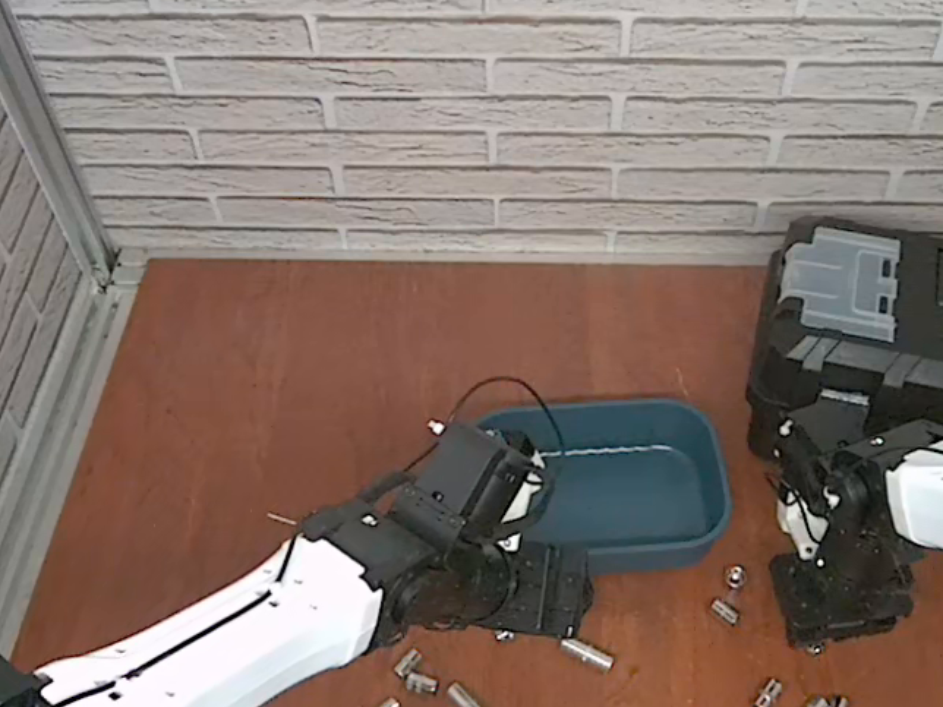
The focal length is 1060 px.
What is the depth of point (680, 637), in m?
0.944
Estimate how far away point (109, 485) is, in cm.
104.1
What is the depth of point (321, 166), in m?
1.173
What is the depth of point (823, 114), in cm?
111.9
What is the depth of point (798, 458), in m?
0.816
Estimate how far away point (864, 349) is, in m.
0.922
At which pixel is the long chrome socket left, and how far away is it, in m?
(464, 700), 0.895 m
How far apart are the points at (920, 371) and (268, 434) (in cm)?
63.2
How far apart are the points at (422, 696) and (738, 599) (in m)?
0.296
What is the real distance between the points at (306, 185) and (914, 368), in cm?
68.2
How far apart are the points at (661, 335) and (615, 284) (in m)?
0.091
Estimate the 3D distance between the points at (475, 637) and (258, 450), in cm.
30.6
